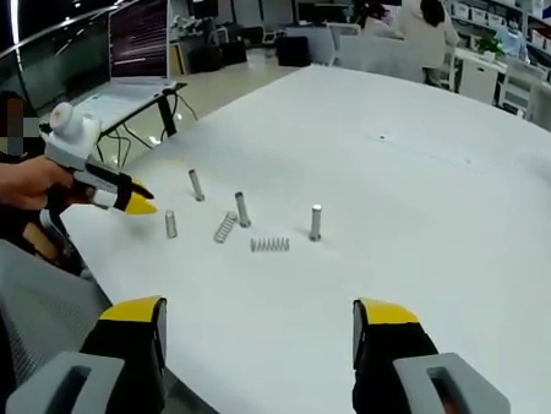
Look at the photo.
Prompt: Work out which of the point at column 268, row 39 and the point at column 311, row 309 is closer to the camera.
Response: the point at column 311, row 309

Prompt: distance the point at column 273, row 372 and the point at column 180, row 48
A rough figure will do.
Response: around 214in

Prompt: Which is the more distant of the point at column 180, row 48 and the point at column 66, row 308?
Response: the point at column 180, row 48

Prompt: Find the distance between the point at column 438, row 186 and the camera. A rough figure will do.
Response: around 16in

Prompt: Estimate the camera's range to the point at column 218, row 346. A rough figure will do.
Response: around 10in

